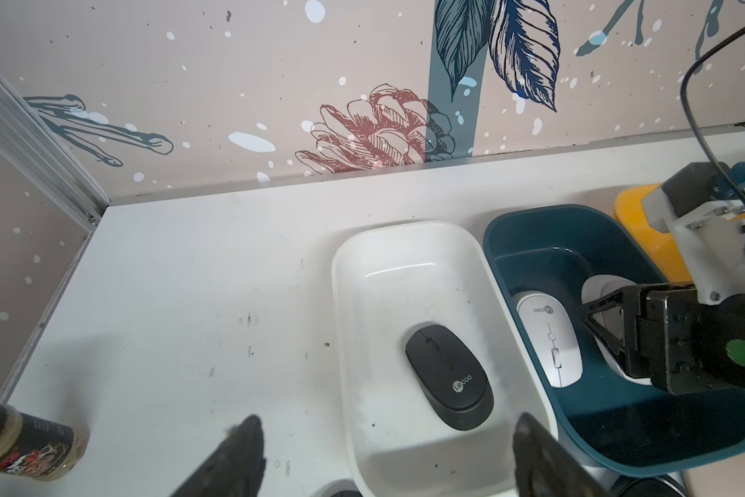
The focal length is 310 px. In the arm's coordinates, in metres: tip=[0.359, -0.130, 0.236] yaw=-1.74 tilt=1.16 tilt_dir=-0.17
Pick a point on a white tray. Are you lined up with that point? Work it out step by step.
White tray: pixel (411, 274)
Going straight down, the gripper lands at: (387, 491)
Error right in the picture ≈ 0.032 m
Error up in the picture ≈ 0.208 m
Picture right, in the arm's axes = (cos(yaw), sin(yaw)) = (cos(-1.74), sin(-1.74)) = (-0.168, -0.986)
Picture up, in the arm's axes = (-sin(yaw), cos(yaw)) = (0.986, -0.168)
Move = error right × picture right + error up × picture up = 0.032 × (-0.168, -0.986) + 0.208 × (0.986, -0.168) = (0.200, -0.066) m
New position = tip + move = (0.359, -0.130) + (0.200, -0.066) = (0.559, -0.196) m
Length of the move = √(0.200² + (-0.066)²) = 0.211 m
Lined up (within 0.02 m)? 0.211 ≥ 0.02, so no
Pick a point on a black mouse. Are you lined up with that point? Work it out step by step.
Black mouse: pixel (448, 370)
Going straight down, the gripper lands at: (387, 491)
Error right in the picture ≈ 0.059 m
Error up in the picture ≈ 0.085 m
Picture right, in the arm's axes = (cos(yaw), sin(yaw)) = (cos(-1.74), sin(-1.74)) = (-0.168, -0.986)
Picture up, in the arm's axes = (-sin(yaw), cos(yaw)) = (0.986, -0.168)
Move = error right × picture right + error up × picture up = 0.059 × (-0.168, -0.986) + 0.085 × (0.986, -0.168) = (0.074, -0.072) m
New position = tip + move = (0.359, -0.130) + (0.074, -0.072) = (0.433, -0.202) m
Length of the move = √(0.074² + (-0.072)²) = 0.103 m
Lined up (within 0.02 m)? 0.103 ≥ 0.02, so no
